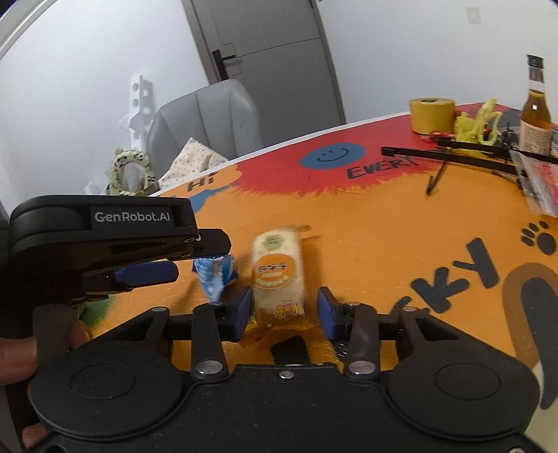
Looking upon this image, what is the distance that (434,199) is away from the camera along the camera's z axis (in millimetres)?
225

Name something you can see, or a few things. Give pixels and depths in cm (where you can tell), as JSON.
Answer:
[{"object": "orange-labelled snack pack", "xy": [277, 268], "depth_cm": 15.1}, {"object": "amber bottle", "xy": [535, 115]}, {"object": "table", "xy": [366, 223], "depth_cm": 22.6}, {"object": "black hanger", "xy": [453, 157]}]

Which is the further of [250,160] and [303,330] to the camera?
[250,160]

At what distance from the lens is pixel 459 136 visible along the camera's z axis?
11.09 inches

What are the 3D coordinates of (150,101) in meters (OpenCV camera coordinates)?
(-0.977, -0.920, 1.522)

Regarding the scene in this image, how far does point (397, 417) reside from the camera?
39mm

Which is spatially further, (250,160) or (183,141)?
(183,141)

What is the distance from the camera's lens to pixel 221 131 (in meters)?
0.95

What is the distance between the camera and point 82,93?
4.301 feet

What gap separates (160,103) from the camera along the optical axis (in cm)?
155.3

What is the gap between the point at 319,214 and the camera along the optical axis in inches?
10.19

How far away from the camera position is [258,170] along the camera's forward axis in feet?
1.30

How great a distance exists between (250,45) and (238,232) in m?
1.75

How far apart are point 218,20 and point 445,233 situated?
1.91 metres

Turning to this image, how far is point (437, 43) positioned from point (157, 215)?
3.284 feet

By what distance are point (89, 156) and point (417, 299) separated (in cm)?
228.9

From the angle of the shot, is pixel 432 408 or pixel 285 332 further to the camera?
pixel 285 332

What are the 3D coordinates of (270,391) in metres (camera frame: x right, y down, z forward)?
(-0.003, 0.036, 0.050)
